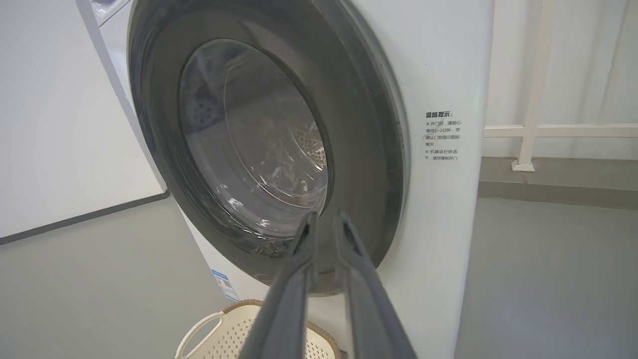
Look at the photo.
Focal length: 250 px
Query: How far is point (460, 89) from me, looking through this camera (metres)?
Result: Approximately 0.175 m
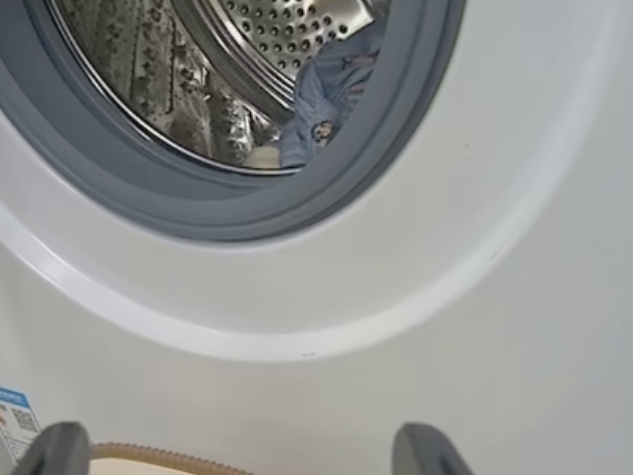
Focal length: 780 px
Query: How far is point (352, 419) from me, looking through this camera (metres)?
Result: Approximately 0.460 m
